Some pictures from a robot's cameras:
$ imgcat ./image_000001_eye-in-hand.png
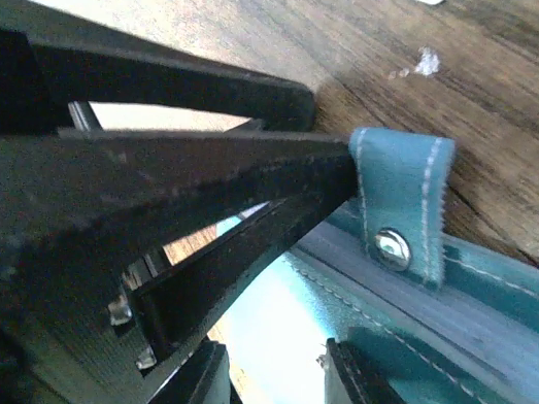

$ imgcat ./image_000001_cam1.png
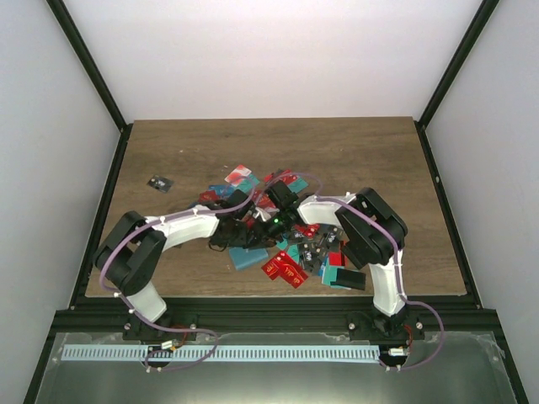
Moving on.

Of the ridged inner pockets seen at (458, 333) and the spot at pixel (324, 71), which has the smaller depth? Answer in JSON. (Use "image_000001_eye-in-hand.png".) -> {"answer": "ridged inner pockets seen at (458, 333)"}
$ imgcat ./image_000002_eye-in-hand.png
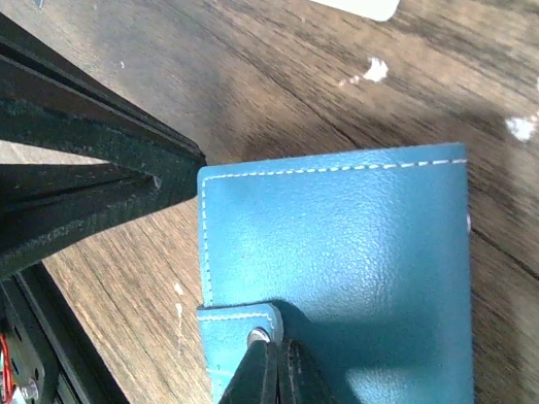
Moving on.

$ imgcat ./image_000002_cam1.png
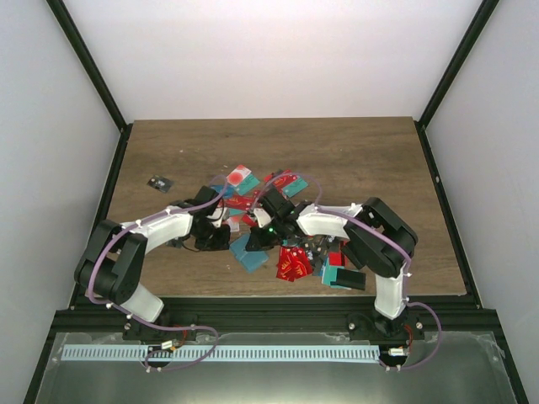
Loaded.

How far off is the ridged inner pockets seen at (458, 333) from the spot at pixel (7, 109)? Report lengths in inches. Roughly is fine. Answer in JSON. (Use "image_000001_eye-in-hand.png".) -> {"answer_in": 4}
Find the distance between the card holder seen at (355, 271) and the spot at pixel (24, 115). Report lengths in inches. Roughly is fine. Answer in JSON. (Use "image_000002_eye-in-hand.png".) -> {"answer_in": 3}
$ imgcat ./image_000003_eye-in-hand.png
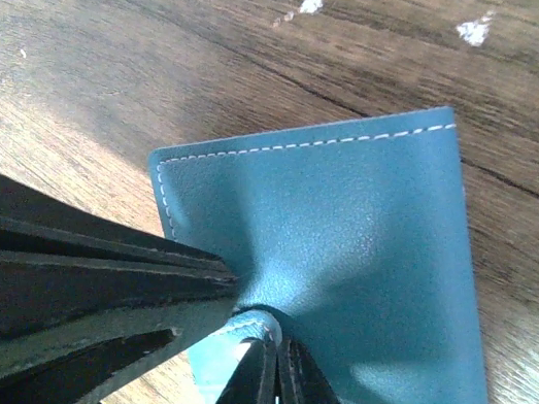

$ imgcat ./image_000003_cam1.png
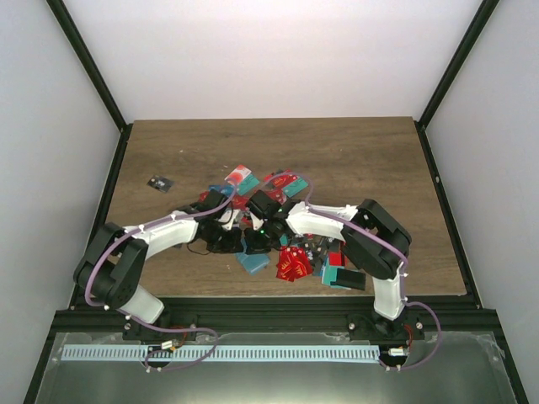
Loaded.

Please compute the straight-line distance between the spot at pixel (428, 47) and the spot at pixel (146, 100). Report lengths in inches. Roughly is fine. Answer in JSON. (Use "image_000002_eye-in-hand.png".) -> {"answer_in": 4}
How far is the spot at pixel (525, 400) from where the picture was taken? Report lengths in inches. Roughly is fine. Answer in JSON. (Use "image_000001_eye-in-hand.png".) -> {"answer_in": 2}
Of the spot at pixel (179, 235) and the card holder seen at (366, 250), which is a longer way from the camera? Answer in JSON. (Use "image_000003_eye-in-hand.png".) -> {"answer": "spot at pixel (179, 235)"}
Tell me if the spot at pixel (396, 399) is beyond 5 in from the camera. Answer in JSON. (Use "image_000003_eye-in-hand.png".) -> {"answer": false}
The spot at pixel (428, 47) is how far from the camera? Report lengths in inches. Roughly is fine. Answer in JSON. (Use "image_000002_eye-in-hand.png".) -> {"answer_in": 3}
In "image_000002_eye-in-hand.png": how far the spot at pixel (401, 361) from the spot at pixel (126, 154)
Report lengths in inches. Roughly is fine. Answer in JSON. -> {"answer_in": 3}
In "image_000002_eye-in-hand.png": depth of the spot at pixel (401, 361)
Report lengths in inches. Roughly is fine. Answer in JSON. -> {"answer_in": 3}
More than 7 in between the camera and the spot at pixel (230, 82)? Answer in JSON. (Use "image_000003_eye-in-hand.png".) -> {"answer": false}
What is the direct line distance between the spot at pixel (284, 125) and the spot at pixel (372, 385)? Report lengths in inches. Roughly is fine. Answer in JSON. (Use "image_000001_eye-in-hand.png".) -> {"answer_in": 3}
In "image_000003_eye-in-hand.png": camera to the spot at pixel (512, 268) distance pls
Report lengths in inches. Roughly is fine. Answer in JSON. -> {"answer_in": 3}
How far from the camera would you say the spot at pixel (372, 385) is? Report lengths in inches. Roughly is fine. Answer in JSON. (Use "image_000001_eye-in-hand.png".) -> {"answer_in": 3}
